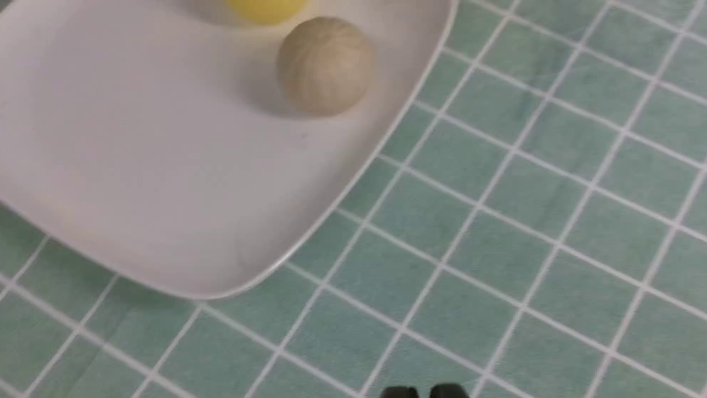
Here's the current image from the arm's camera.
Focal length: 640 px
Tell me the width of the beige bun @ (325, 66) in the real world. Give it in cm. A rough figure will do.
6 centimeters, roughly.
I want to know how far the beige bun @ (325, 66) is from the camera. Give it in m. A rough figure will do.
The beige bun @ (325, 66) sits about 0.34 meters away.
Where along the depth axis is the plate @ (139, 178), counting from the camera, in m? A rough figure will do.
Depth: 0.36 meters.
